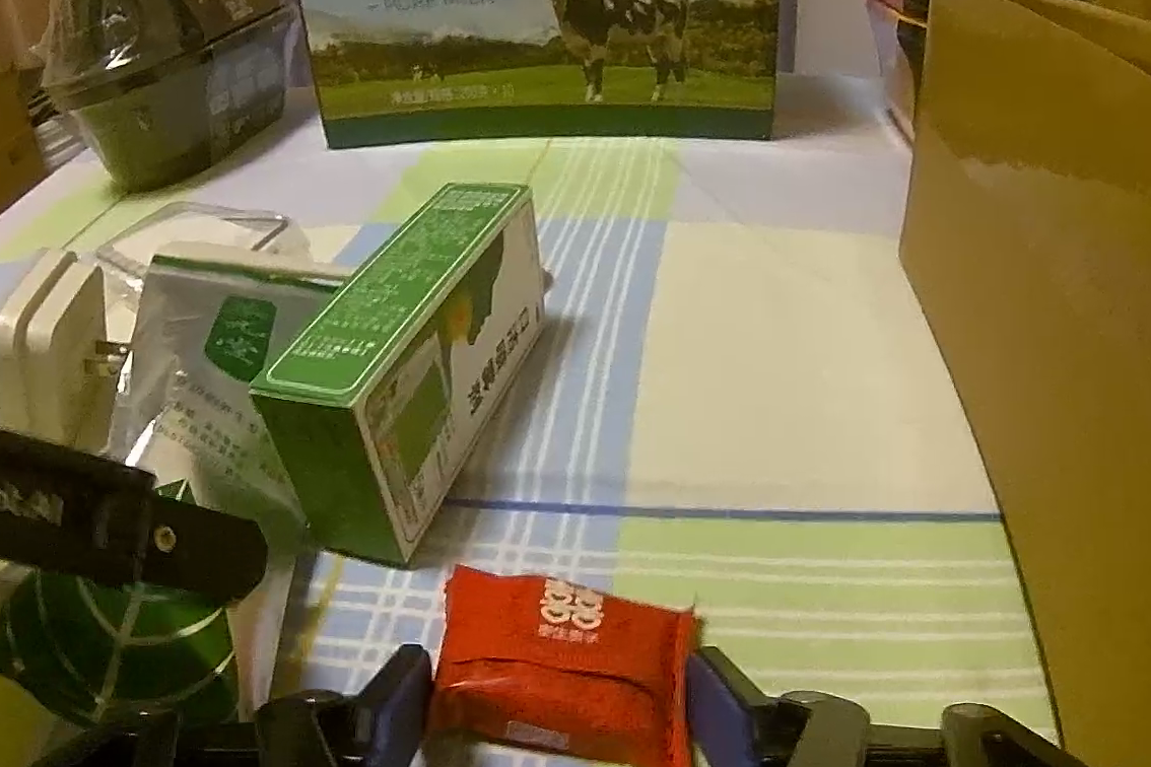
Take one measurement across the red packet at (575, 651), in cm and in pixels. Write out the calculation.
Physical size ≈ 3.6 cm
Opposite edges: (552, 750), (590, 589)
Apparent size = √((590 − 552)² + (750 − 589)²) = 165 px
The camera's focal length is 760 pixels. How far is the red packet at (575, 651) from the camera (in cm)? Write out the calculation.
Depth = focal length × physical size ÷ apparent size = 760 × 3.6 ÷ 165 = 16.6 cm
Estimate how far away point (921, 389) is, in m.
0.236
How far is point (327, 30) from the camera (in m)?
0.374
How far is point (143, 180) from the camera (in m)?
0.419
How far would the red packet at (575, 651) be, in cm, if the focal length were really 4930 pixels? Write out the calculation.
Depth = focal length × physical size ÷ apparent size = 4930 × 3.6 ÷ 165 = 107.6 cm
